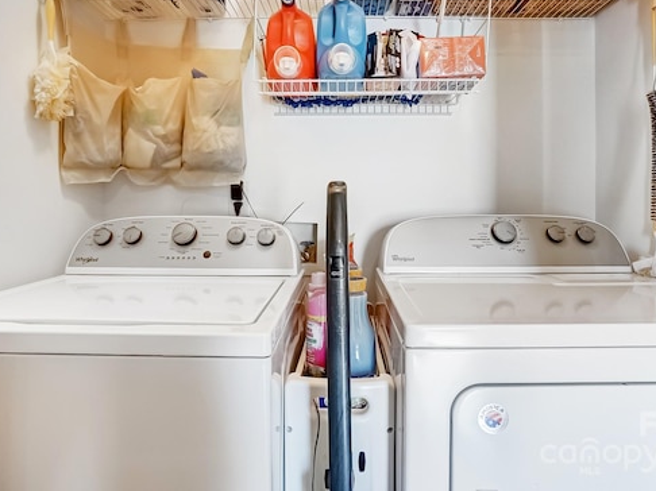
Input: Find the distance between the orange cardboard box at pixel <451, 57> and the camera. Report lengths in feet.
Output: 4.3
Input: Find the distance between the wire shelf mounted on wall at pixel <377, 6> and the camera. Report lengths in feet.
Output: 4.9
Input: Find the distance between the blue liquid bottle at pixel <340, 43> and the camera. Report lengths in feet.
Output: 4.3
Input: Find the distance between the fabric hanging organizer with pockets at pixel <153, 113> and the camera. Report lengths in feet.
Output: 4.8
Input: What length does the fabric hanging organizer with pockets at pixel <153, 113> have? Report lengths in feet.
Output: 1.8
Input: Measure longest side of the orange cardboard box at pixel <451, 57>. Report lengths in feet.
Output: 0.5
